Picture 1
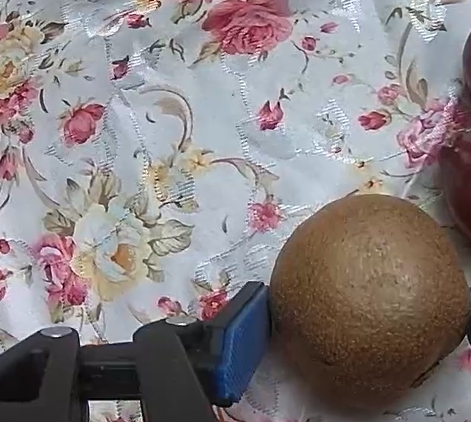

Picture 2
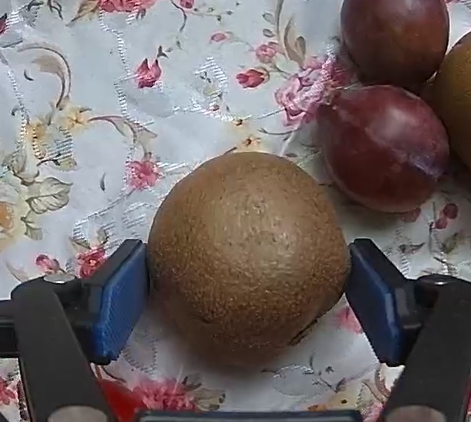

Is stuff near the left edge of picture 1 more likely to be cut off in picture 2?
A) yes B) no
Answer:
A
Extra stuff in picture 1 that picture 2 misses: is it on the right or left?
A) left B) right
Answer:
A
